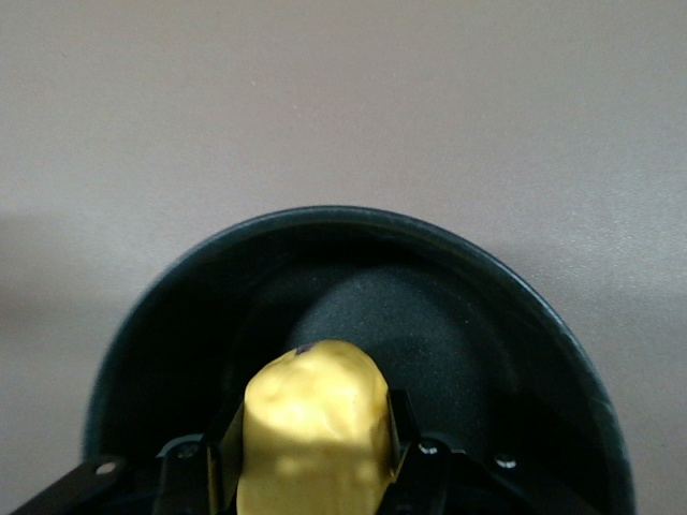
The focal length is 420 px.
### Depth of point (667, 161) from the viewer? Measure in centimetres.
19.1

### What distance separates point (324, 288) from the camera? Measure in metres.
0.208

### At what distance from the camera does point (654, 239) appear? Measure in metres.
0.189

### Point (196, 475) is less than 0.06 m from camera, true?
No.

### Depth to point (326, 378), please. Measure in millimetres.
137

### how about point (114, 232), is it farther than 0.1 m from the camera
Yes.

